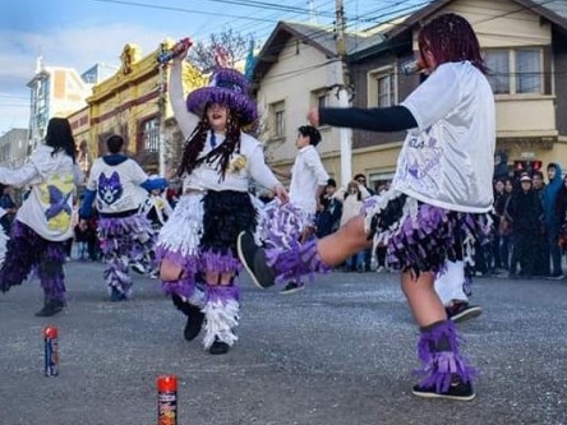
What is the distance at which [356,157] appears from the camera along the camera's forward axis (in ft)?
101

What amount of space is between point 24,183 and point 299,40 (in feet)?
81.0

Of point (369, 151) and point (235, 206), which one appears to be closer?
point (235, 206)

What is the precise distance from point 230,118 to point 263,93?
29595 mm

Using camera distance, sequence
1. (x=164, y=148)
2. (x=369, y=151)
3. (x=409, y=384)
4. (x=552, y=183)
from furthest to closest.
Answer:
(x=164, y=148), (x=369, y=151), (x=552, y=183), (x=409, y=384)

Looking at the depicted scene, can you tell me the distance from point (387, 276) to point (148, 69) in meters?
33.5

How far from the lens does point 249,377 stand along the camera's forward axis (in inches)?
203

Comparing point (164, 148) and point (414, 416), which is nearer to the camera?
point (414, 416)

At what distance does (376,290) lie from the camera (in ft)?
38.5

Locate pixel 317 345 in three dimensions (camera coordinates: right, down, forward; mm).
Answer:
(259, 1007, 6354)

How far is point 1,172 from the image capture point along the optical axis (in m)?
9.06

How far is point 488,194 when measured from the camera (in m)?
4.39

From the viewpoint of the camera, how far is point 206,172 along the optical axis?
6.48 m

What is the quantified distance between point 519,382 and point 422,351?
0.71 meters

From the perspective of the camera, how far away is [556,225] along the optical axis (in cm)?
1396

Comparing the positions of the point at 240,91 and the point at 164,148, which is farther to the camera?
the point at 164,148

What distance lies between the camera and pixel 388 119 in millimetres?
3897

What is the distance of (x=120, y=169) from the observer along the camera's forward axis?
9996mm

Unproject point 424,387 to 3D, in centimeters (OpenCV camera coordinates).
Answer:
(74, 91, 433)

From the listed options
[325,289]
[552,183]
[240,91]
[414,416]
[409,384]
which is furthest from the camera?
[552,183]

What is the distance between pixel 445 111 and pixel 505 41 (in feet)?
73.5

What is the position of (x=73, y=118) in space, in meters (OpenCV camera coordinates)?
(-15.05, -6.83, 61.89)

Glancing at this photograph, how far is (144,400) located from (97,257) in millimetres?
18769
